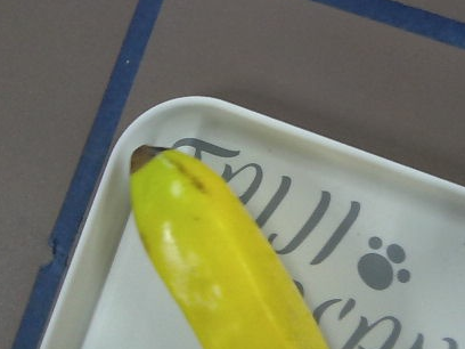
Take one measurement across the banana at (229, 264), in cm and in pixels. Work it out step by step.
Physical size ≈ 3.7 cm
Endpoints: (173, 298), (267, 242)
Apparent size = √((267 − 173)² + (298 − 242)²) = 109 px
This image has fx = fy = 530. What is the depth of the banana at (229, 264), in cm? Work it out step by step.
Depth = focal length × physical size ÷ apparent size = 530 × 3.7 ÷ 109 = 18.0 cm
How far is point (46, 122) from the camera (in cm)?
22.0
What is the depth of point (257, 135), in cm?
20.6
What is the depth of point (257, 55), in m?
0.213
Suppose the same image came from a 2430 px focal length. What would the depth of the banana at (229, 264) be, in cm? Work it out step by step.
Depth = focal length × physical size ÷ apparent size = 2430 × 3.7 ÷ 109 = 82.5 cm
